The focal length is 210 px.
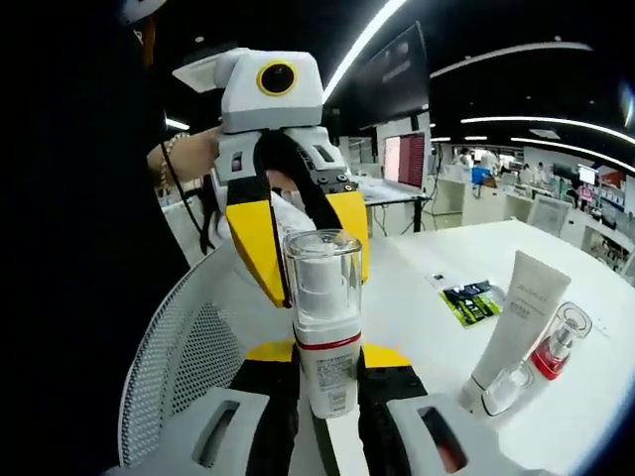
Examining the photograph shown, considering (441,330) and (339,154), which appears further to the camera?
(441,330)

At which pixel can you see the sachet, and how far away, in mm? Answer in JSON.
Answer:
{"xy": [471, 297], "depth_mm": 346}

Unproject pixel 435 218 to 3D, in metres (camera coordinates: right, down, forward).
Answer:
(1.911, -0.507, 3.469)

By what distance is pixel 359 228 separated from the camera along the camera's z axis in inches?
3.89

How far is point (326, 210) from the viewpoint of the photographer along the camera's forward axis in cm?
10.7

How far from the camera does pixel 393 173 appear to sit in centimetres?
89.3

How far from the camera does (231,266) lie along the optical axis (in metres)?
0.265

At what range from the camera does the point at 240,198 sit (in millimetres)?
92

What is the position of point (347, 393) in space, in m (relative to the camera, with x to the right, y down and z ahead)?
(0.008, 0.072, 0.083)

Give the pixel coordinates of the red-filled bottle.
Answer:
[551,352]

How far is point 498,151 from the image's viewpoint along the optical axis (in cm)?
377.9

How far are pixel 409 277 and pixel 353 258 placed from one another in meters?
0.426

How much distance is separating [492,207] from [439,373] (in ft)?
9.233

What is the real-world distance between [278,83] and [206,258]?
206mm

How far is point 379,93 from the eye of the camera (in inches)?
27.86

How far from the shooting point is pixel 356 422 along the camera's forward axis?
17.2 cm

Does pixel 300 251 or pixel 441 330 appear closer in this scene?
pixel 300 251

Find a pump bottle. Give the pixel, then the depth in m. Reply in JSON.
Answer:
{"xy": [325, 337], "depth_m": 0.075}

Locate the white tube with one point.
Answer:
(521, 307)

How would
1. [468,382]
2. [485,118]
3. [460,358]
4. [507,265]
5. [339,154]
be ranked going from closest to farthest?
1. [339,154]
2. [468,382]
3. [460,358]
4. [507,265]
5. [485,118]

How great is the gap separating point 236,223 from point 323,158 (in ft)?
0.244
